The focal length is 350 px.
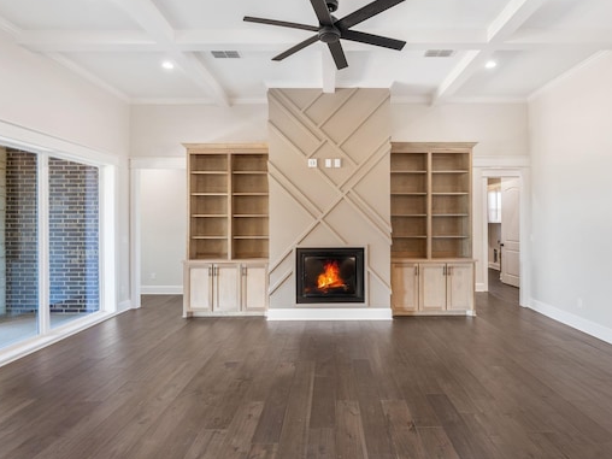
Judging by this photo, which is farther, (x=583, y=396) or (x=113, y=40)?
(x=113, y=40)

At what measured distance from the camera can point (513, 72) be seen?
4506 millimetres

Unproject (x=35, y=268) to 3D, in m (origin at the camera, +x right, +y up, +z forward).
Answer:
(-3.14, -0.44, 4.30)

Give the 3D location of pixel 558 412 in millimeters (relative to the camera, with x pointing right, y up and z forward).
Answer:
(1864, -1348, 2464)

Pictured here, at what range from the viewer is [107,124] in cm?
535

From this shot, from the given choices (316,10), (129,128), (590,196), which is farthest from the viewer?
(129,128)

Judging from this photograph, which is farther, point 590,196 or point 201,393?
point 590,196

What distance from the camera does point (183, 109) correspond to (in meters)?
5.87

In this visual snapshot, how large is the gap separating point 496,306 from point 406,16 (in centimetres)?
463

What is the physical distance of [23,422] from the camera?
2.64 m

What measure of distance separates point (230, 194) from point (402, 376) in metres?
3.59

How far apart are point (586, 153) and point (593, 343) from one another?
7.69 ft

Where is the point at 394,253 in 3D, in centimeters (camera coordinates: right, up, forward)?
(146, -39, 559)

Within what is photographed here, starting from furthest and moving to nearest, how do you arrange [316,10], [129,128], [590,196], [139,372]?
[129,128], [590,196], [139,372], [316,10]

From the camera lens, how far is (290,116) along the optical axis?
16.7ft

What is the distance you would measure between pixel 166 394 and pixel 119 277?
335cm

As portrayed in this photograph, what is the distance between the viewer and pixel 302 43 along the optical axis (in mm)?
3076

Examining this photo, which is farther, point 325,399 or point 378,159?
point 378,159

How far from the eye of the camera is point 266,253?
5.72m

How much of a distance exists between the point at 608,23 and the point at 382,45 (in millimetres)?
2493

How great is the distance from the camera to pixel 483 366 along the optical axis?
10.8 ft

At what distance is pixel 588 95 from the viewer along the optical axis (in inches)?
162

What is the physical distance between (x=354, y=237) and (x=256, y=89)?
108 inches
